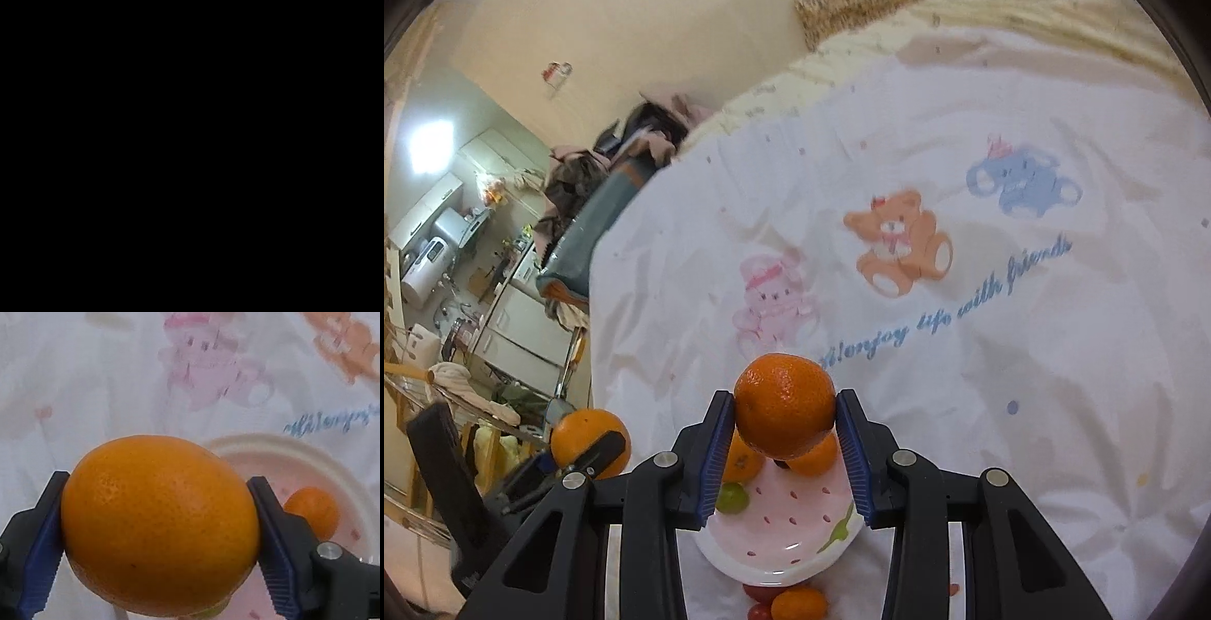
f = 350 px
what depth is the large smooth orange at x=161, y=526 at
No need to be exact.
It's 0.08 meters away.

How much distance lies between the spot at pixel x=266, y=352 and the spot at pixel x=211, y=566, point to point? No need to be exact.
They're about 0.29 meters apart.

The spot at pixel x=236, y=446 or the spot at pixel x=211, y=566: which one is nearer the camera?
The closer one is the spot at pixel x=211, y=566.

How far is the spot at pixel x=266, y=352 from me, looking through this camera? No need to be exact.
Estimated at 0.33 meters.

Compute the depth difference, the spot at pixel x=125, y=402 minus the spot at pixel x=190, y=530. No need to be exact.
It's 0.19 meters farther away.

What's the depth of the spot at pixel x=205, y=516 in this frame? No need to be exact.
Its depth is about 0.09 meters.

